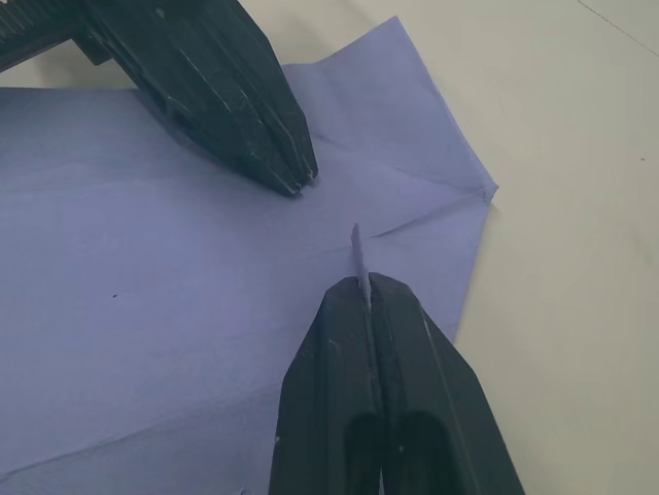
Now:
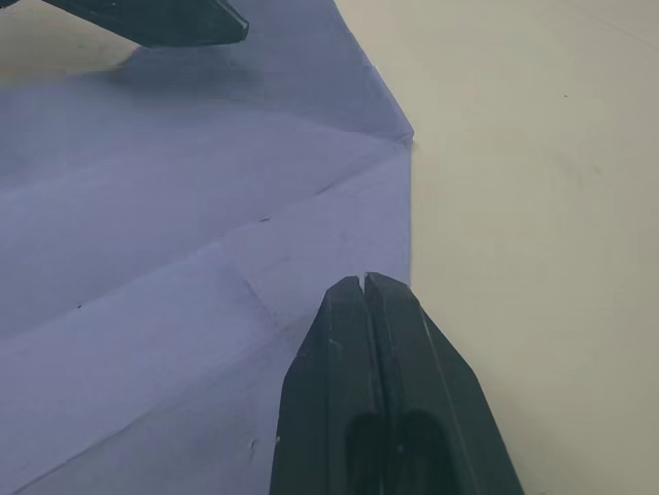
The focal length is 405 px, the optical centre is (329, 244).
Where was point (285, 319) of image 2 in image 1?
hidden
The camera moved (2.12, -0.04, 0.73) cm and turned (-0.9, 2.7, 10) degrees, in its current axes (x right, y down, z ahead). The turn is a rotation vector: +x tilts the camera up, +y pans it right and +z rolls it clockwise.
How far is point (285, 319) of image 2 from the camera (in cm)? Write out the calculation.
In image 1: hidden, so can't triangulate
Depth ≈ 10.2 cm
